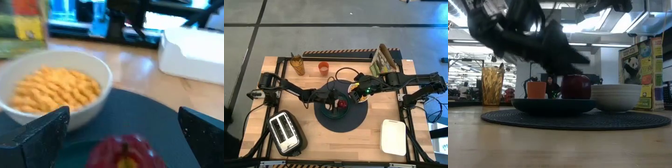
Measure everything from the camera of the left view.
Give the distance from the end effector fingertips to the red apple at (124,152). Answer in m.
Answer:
approx. 0.030 metres
